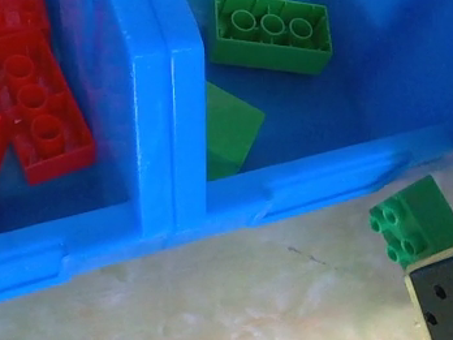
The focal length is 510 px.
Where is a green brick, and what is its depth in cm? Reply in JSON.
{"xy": [418, 224], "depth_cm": 22.6}
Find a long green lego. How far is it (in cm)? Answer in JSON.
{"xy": [271, 34], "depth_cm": 26.7}
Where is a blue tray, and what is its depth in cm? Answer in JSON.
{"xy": [392, 107], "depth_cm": 26.5}
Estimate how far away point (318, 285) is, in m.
0.258
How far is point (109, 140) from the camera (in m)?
0.193
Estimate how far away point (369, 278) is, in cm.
26.6
